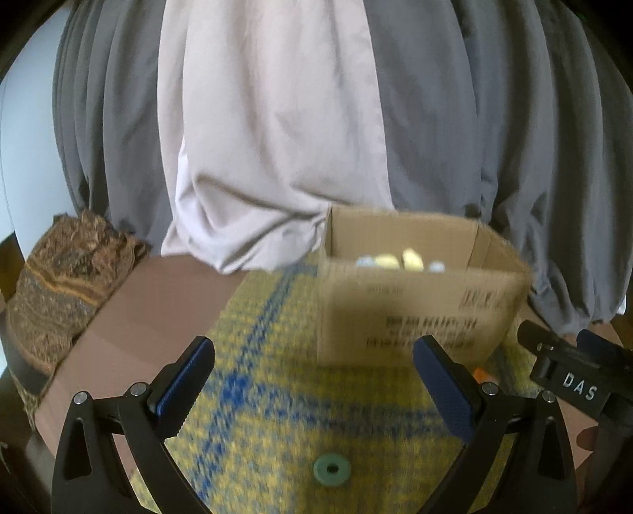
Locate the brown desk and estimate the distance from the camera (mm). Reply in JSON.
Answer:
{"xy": [150, 308], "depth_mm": 375}

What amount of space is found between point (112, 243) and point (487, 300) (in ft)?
2.567

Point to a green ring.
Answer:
(331, 469)

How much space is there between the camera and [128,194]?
1.656 ft

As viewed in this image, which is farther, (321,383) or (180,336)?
(180,336)

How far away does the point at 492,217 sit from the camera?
422 mm

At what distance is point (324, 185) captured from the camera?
0.442 m

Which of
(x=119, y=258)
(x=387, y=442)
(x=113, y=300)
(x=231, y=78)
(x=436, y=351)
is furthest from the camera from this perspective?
(x=119, y=258)

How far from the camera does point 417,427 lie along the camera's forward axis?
0.677ft

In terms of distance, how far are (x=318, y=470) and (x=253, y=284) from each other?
0.329 metres

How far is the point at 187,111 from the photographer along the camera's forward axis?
292 millimetres

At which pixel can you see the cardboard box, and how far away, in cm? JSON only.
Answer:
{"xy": [419, 312], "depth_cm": 21.6}

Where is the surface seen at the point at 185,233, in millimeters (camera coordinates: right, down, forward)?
(-280, -77, 476)

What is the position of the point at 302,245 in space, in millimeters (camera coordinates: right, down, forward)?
(-22, -48, 496)

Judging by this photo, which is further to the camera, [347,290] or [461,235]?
[461,235]

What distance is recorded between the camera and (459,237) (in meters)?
0.313

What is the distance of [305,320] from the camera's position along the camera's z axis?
0.355 meters

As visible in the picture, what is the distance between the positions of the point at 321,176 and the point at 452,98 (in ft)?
0.920

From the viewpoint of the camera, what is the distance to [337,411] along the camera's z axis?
0.765ft

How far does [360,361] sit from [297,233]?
1.007 ft
